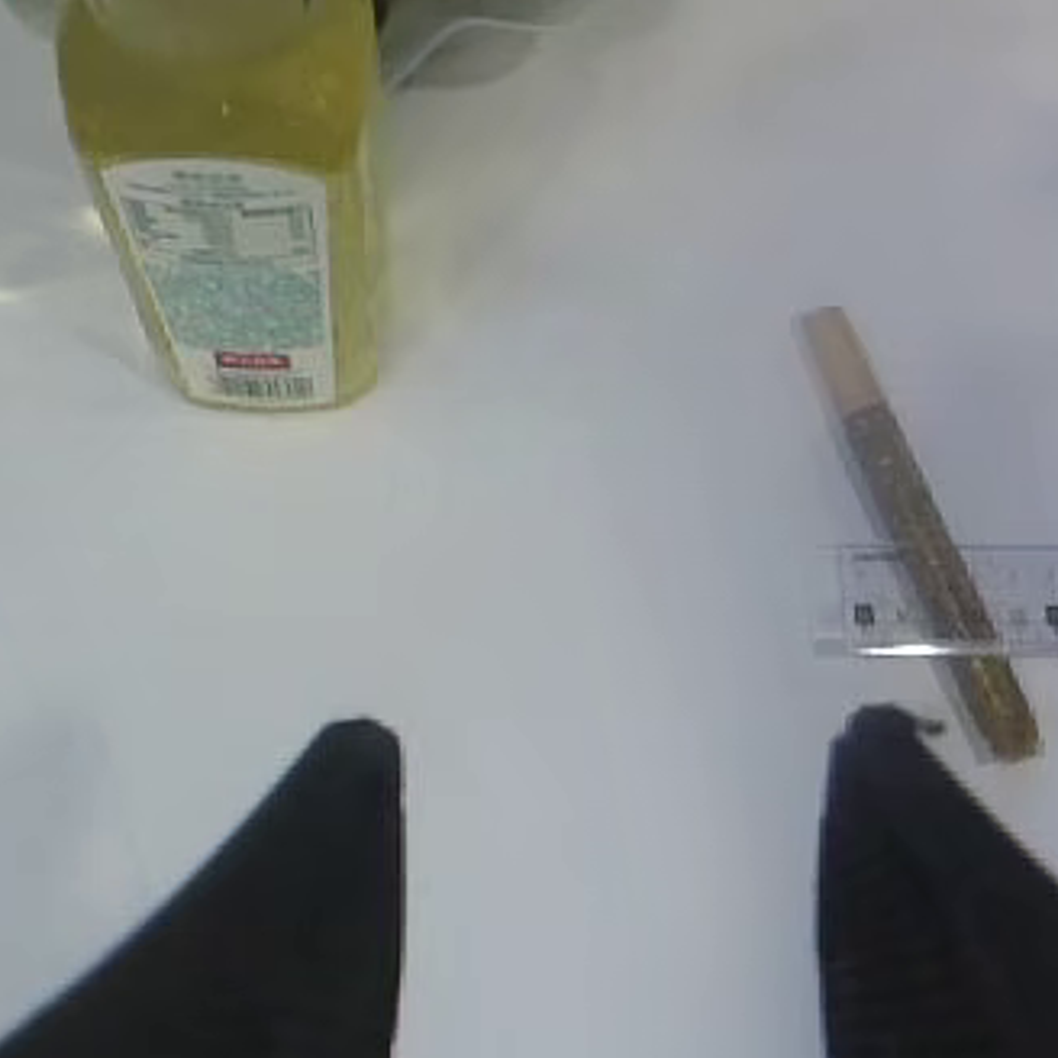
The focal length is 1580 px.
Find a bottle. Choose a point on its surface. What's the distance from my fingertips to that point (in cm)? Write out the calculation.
Where the fingertips would meet: at (615, 826), depth ≈ 12.0 cm
Bottle: at (214, 17), depth ≈ 28.3 cm
Forward = object depth − fingertip depth = 28.3 − 12.0 = 16.3 cm
Right of the fingertips ≈ -6.8 cm
Down from the fingertips ≈ -10.1 cm
Distance = √(forward² + right² + down²) = √(16.3² + (-6.8)² + (-10.1)²) = 20.3 cm
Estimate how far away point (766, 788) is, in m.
0.39
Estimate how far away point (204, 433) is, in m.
0.42
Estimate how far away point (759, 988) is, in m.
0.38
